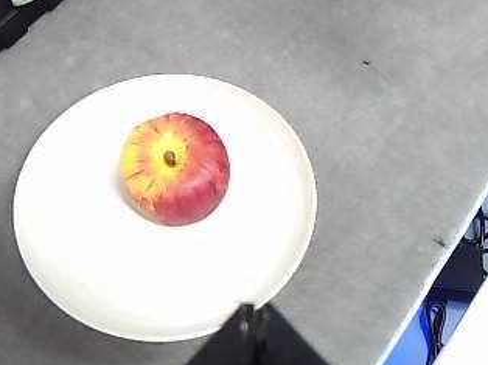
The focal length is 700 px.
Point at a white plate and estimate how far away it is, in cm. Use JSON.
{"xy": [135, 277], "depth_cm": 46.3}
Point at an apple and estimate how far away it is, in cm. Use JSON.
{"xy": [173, 159], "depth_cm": 46.2}
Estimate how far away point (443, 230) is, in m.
0.493
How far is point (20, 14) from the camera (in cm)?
55.6
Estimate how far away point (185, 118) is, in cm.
48.1
